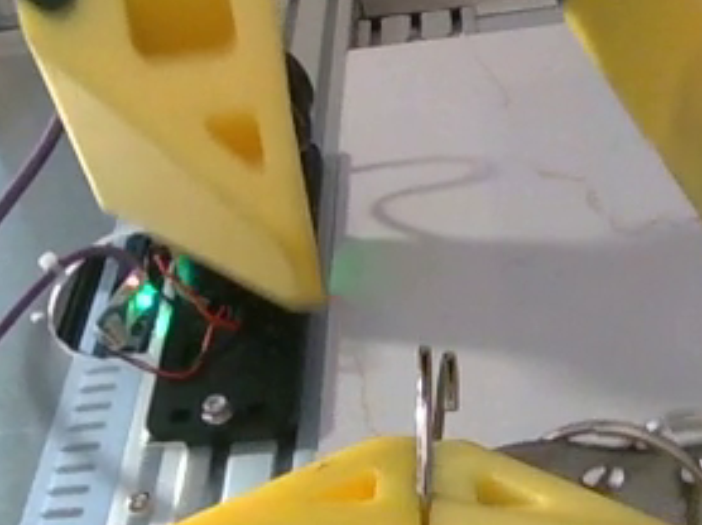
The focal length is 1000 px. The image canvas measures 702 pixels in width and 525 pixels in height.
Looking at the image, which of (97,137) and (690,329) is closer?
(97,137)

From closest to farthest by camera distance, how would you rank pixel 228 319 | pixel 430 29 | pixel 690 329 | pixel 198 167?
1. pixel 198 167
2. pixel 690 329
3. pixel 228 319
4. pixel 430 29

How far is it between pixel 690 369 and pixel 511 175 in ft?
0.520

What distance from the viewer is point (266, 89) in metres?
0.098

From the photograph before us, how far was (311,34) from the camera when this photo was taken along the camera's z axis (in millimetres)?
686

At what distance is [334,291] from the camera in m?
0.515

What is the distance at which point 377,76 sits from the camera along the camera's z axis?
643mm

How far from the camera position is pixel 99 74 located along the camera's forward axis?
0.318ft

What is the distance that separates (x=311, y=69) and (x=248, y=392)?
27.0 cm

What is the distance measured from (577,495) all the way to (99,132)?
5.7 centimetres

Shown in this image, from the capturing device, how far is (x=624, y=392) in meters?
0.438

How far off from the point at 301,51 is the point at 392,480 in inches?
24.10

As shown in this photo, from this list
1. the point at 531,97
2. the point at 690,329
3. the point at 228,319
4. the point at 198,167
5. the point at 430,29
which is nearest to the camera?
the point at 198,167

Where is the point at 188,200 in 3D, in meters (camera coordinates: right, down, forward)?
(-0.016, -0.006, 0.100)

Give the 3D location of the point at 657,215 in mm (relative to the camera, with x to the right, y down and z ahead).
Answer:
(159, -24, 507)

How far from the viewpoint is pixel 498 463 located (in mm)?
87

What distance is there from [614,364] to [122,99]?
38.5 centimetres

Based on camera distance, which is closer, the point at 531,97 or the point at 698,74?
the point at 698,74

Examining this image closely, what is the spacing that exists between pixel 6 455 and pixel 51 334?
7.2 cm

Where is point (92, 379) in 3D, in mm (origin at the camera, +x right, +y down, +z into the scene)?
(-125, 55, 501)

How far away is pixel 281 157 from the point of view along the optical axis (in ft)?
0.320

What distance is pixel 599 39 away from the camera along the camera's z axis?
141 mm

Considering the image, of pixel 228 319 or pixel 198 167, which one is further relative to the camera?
pixel 228 319
